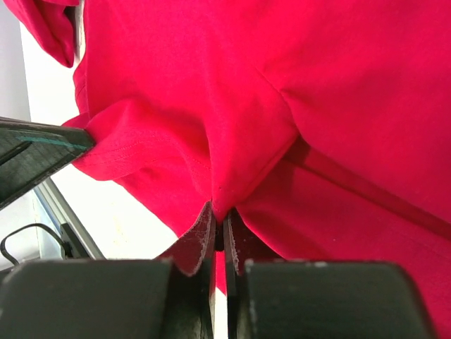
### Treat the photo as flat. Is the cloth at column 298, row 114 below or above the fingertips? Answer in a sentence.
In the photo, the cloth at column 298, row 114 is above the fingertips.

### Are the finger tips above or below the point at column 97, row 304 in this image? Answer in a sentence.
In the image, the finger tips are above the point at column 97, row 304.

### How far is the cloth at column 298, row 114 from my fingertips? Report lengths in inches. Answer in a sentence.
That's about 2.5 in.

